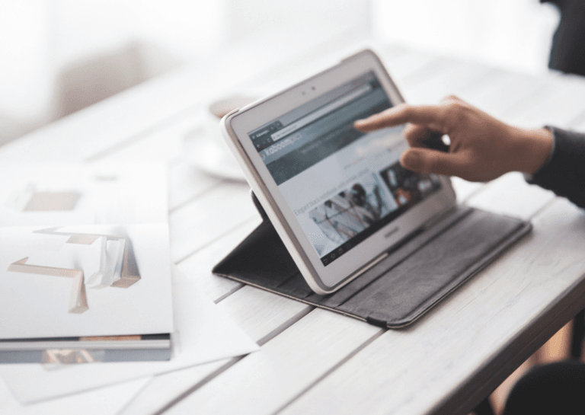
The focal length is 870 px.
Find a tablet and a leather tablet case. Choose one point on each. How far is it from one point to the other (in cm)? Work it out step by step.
Tablet: at (334, 171), depth ≈ 74.9 cm
Leather tablet case: at (391, 276), depth ≈ 73.3 cm
Gap in the image plane ≈ 10.0 cm
Depth gap = 74.9 - 73.3 = 1.6 cm
Straight-line distance = √(gap in the image plane² + depth gap²) = √(10.0² + 1.6²) = 10.1 cm
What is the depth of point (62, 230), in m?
0.739
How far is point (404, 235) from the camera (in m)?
0.775
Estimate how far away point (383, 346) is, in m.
0.664
